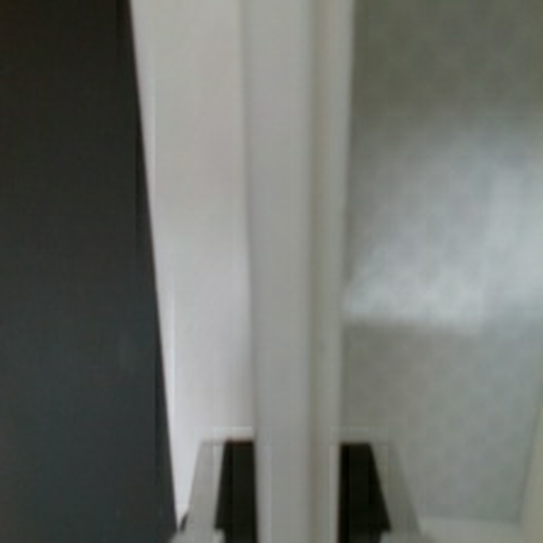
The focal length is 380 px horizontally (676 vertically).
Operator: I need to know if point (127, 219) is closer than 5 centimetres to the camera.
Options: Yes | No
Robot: No
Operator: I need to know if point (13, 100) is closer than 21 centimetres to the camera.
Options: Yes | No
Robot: Yes
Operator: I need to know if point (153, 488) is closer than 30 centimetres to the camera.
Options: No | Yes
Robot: Yes
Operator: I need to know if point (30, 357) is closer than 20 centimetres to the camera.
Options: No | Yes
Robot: Yes
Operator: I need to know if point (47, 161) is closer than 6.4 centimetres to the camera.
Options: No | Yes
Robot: No
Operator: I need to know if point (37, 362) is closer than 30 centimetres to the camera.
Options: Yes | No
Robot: Yes
